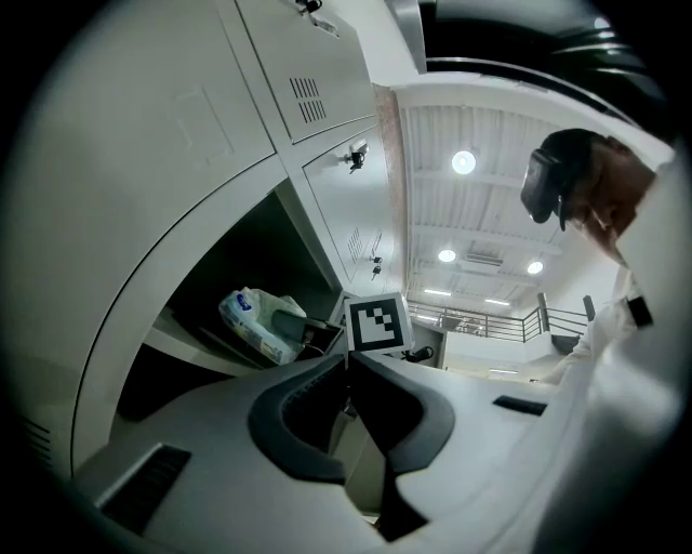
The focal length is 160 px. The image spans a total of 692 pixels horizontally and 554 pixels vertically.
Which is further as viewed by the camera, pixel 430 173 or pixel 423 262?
pixel 423 262

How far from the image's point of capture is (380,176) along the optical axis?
1.565 feet

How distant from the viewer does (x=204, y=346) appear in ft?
0.546

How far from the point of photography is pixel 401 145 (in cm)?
278.0

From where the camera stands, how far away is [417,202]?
3.970 metres

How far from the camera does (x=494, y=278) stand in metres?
4.360

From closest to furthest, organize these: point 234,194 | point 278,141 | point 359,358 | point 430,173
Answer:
point 359,358 → point 234,194 → point 278,141 → point 430,173

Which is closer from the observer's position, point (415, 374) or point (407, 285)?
point (415, 374)

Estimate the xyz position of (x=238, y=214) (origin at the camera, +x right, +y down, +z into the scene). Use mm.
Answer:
(-101, -55, 128)

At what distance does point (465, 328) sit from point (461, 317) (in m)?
0.376

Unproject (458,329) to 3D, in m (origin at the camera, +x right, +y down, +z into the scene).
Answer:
(3.441, 1.705, 4.333)

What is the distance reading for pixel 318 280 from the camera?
349mm

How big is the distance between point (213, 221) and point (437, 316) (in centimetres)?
559.6

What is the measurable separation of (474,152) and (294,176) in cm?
407.3

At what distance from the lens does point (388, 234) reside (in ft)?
2.228

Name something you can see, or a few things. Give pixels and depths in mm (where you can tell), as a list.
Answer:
- large pale locker panel (163, 163)
- bag (261, 324): 216 mm
- balcony railing (487, 319): 3977 mm

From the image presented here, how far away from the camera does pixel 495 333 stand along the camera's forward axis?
3841 millimetres

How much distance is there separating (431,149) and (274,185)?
166.14 inches
